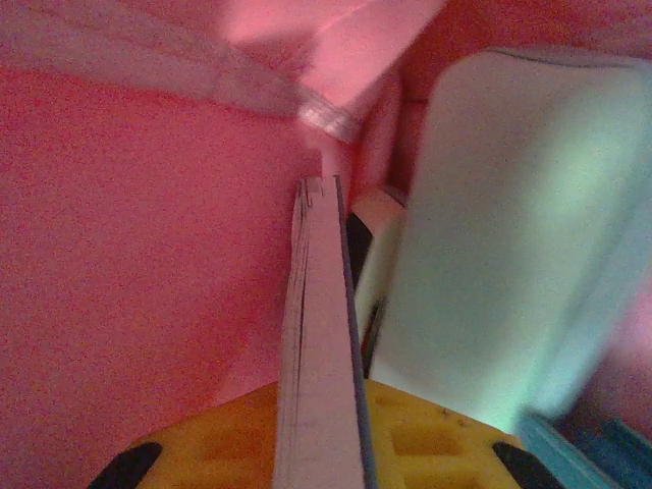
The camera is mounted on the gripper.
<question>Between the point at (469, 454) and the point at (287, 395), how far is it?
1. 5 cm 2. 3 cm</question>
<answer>2</answer>
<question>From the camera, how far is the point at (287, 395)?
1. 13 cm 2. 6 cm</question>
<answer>2</answer>
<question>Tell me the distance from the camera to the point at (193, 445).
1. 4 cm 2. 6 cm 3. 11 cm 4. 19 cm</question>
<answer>2</answer>
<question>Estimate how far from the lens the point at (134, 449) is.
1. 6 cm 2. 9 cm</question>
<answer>1</answer>
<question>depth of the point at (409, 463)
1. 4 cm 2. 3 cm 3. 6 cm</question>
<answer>3</answer>
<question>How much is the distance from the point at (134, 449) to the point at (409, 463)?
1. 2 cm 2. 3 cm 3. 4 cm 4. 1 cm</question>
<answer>3</answer>
